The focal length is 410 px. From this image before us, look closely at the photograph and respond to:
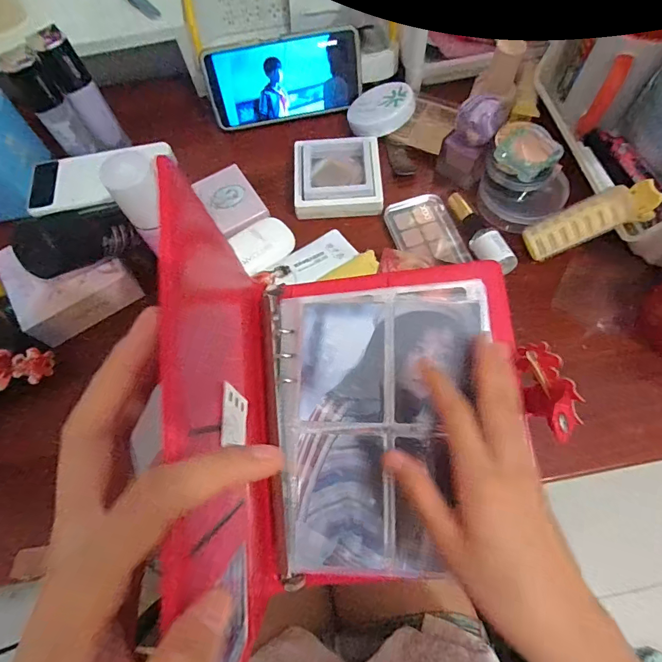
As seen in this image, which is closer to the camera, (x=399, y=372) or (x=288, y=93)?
(x=399, y=372)

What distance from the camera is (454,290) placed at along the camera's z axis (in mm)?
306

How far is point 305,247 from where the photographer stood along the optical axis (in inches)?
15.65

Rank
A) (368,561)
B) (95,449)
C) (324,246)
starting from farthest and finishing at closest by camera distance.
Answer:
(324,246), (368,561), (95,449)

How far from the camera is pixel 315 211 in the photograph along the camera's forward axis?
415 mm

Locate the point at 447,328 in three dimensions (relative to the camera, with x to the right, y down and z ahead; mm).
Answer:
(85, -2, 298)

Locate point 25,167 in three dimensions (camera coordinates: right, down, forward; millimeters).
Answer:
(-315, -169, 422)

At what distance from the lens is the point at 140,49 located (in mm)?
433

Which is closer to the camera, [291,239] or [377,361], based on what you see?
[377,361]

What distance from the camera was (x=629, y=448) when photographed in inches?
12.88

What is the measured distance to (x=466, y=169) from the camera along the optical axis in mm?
406

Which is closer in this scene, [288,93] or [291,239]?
[291,239]

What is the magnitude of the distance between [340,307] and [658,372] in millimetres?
281

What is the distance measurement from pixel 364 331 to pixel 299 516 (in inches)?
5.47

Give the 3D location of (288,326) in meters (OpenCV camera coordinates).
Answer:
(-0.033, -0.003, 0.319)

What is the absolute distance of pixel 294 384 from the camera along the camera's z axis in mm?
309

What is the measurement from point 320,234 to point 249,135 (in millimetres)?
177

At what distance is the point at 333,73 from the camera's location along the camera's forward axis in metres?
0.45

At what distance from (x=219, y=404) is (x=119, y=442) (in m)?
0.06

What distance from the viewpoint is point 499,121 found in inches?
14.39

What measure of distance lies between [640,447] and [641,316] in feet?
0.38

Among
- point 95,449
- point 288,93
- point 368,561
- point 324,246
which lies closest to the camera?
point 95,449

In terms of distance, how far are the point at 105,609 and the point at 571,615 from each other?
21.8cm
